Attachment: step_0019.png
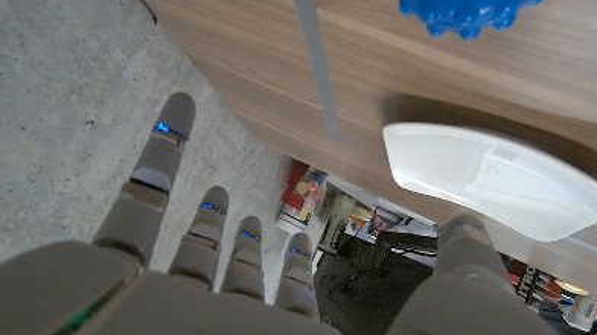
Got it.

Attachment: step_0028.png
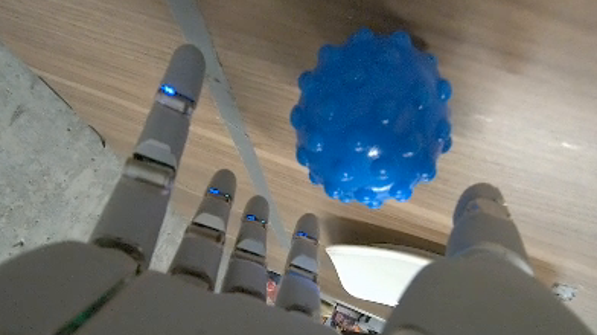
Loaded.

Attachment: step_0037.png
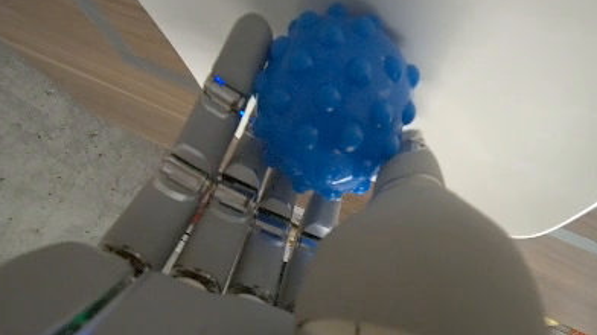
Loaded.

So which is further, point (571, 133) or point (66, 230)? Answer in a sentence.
Seen from the camera, of point (571, 133) and point (66, 230) the further one is point (66, 230).

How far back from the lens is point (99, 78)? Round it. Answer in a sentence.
The camera sees point (99, 78) at a depth of 36 cm.

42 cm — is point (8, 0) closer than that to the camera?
yes

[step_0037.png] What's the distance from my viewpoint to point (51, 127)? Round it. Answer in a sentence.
Point (51, 127) is at a depth of 50 cm.

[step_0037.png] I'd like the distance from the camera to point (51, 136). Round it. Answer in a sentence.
Relative to the camera, point (51, 136) sits at a depth of 51 cm.

